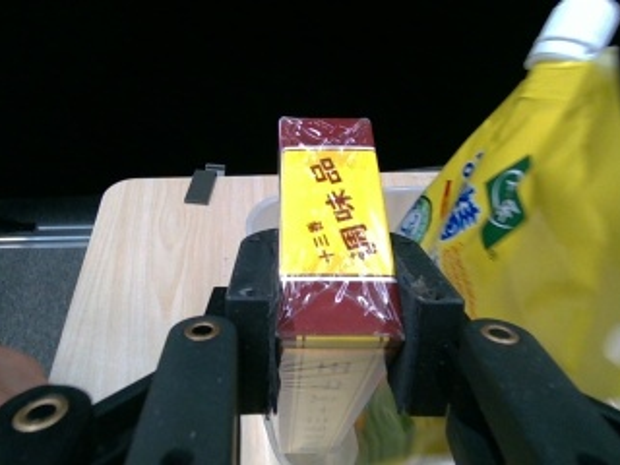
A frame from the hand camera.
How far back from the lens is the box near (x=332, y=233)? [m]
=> ~0.087 metres.
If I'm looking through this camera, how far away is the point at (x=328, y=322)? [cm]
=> ~7.6 centimetres.
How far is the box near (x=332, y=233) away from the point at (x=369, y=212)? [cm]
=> ~1.0 centimetres.
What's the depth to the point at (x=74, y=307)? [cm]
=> ~28.7 centimetres.
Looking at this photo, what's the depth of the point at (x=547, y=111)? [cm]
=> ~13.9 centimetres.
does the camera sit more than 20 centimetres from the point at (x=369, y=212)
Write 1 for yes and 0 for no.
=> 0
